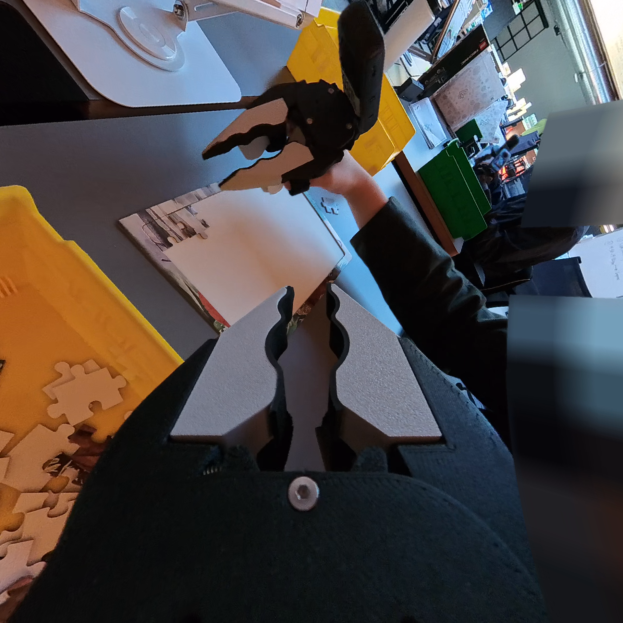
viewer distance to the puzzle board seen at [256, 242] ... 363 millimetres
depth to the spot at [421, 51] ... 1138 millimetres
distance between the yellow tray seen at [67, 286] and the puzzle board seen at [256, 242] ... 221 millimetres
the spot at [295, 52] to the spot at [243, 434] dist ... 701 millimetres
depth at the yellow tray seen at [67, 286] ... 176 millimetres
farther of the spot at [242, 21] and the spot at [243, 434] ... The spot at [242, 21]
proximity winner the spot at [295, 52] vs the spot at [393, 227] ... The spot at [393, 227]
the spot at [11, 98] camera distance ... 228 millimetres
